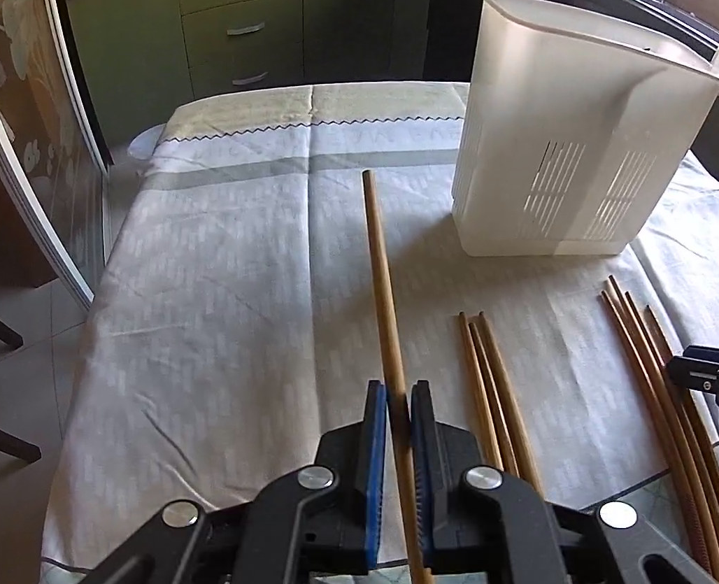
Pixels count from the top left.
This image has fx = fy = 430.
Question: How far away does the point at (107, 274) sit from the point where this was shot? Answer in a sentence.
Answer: I'd say 10.4 inches.

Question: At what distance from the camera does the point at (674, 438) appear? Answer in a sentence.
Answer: It's 7.5 inches away.

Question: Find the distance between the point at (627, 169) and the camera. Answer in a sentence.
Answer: The depth is 8.3 inches.

